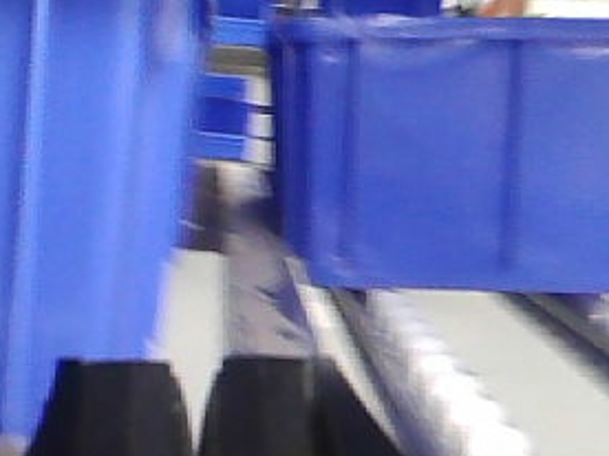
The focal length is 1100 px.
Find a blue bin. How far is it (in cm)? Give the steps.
Pixel: (532, 155)
Opposite edges: (582, 292), (584, 21)
Apparent span = √((584 - 582)² + (292 - 21)²) = 271 px
Real span ≈ 16.9 cm
Depth = focal length · real span / apparent span = 1100 · 16.9 / 271 = 68.6 cm
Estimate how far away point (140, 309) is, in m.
0.360
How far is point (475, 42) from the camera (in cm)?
66.9
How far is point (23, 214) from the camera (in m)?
0.302
